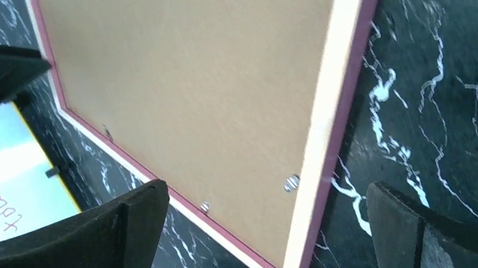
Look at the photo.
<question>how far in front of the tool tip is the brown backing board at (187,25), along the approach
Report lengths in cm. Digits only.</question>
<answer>17.7</answer>
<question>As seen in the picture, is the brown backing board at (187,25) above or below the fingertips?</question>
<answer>above</answer>
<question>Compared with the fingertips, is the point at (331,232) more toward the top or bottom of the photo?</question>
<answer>bottom</answer>
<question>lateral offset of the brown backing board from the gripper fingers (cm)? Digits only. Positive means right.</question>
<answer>-6.8</answer>
